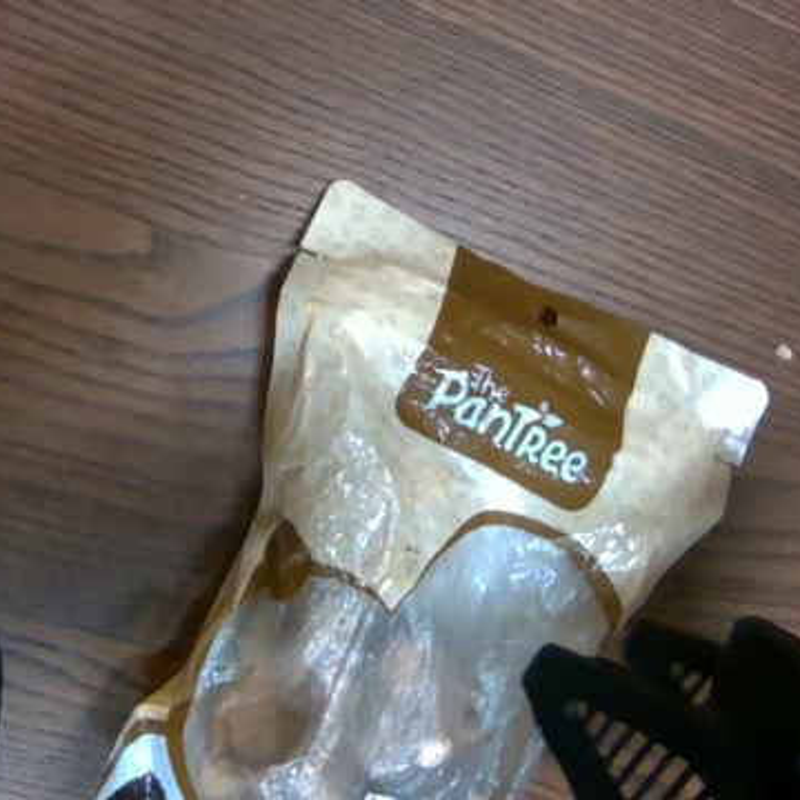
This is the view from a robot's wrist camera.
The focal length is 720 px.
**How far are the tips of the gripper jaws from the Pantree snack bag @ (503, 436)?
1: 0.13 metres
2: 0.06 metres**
1

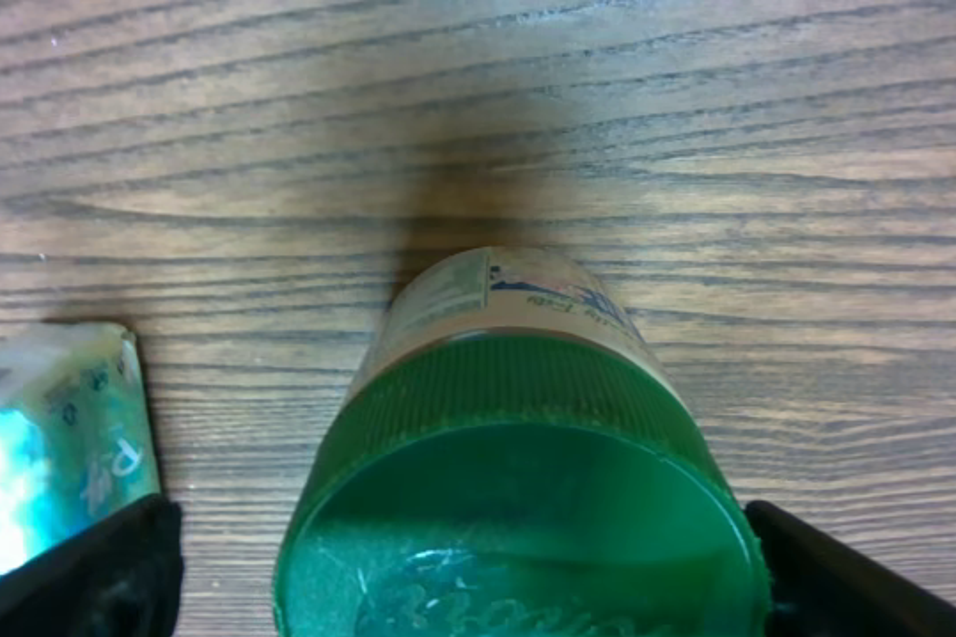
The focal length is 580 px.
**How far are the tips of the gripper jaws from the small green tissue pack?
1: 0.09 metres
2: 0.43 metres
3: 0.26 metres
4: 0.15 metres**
1

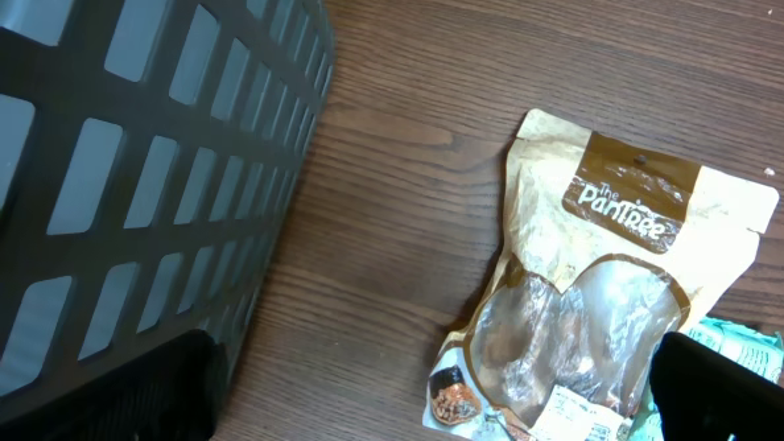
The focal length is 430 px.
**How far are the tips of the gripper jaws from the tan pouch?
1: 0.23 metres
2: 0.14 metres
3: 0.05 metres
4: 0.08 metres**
1

